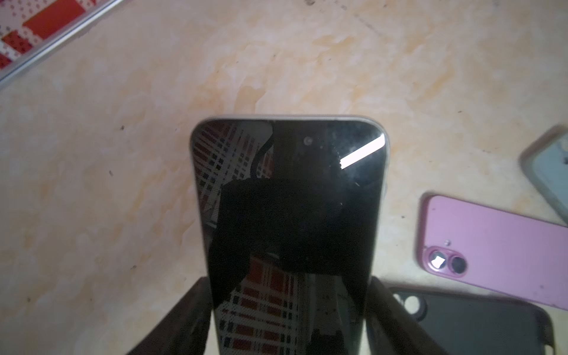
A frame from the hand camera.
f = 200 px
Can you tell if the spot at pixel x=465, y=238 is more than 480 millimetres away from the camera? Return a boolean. false
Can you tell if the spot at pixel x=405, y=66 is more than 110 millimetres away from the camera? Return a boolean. true
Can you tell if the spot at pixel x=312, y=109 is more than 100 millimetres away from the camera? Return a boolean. true
